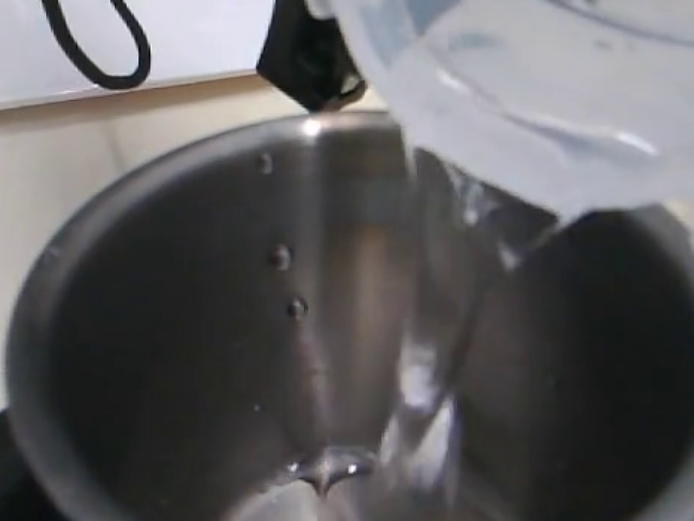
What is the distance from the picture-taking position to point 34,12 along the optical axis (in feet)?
1.161

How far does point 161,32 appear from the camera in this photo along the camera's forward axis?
344 millimetres

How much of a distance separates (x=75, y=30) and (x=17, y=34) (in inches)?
1.00

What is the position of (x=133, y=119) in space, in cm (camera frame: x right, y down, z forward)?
(-8.0, -5.3, 27.2)

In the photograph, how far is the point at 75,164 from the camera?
0.247 metres

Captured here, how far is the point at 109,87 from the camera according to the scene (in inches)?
10.81

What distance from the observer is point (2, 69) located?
304 mm

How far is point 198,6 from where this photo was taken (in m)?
0.372

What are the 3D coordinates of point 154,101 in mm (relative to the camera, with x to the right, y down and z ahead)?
(-76, -62, 285)

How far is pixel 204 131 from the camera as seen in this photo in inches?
10.56

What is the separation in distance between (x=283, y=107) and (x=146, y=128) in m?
0.053

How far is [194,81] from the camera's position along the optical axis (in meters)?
0.289

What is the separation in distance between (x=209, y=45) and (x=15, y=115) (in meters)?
0.097

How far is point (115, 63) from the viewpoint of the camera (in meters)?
0.315

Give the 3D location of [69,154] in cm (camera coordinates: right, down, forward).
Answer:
(-9.6, -3.7, 25.2)
